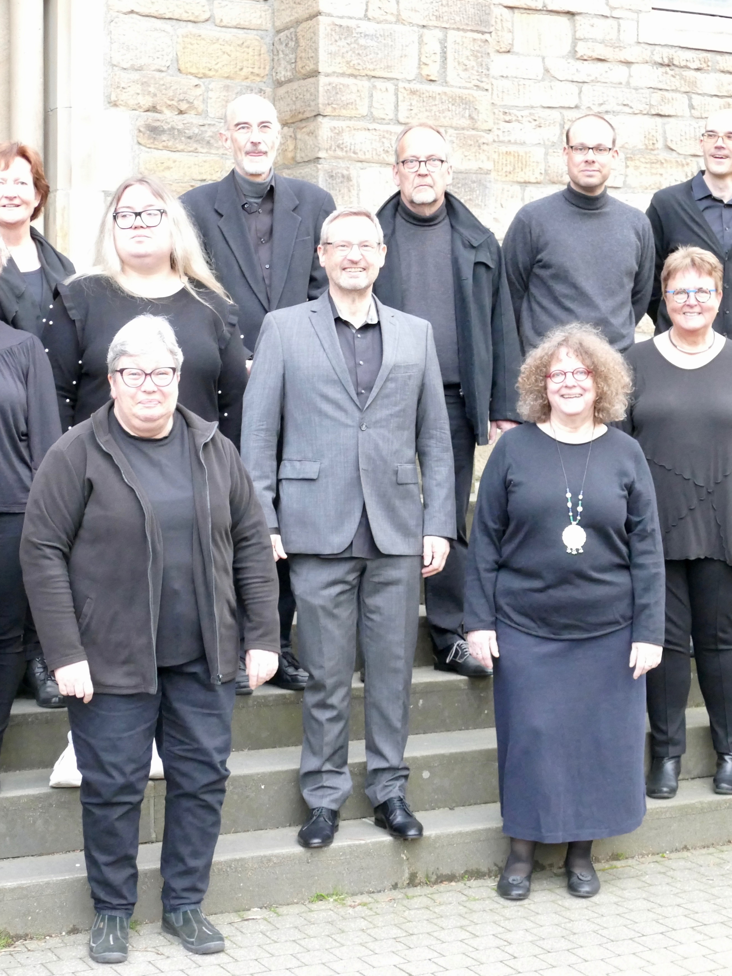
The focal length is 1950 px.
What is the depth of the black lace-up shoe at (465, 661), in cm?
623.3
